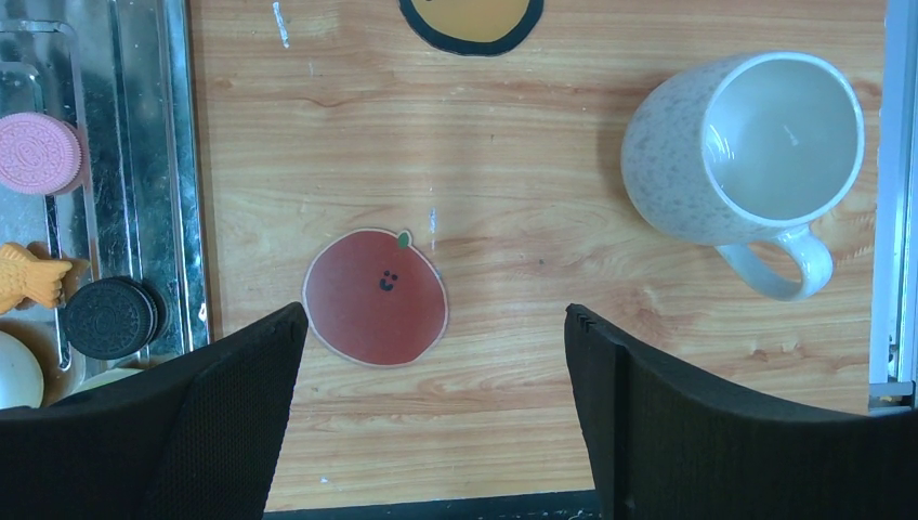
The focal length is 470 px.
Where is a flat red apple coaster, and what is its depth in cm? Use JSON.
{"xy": [374, 295], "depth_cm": 28.3}
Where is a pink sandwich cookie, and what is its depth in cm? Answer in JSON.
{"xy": [38, 152], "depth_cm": 25.5}
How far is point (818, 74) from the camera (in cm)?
20.8
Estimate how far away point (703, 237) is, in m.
0.238
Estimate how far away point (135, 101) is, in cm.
26.2
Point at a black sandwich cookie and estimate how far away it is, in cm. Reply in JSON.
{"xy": [106, 316], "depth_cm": 25.8}
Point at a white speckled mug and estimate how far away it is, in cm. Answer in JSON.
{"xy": [747, 141], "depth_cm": 26.9}
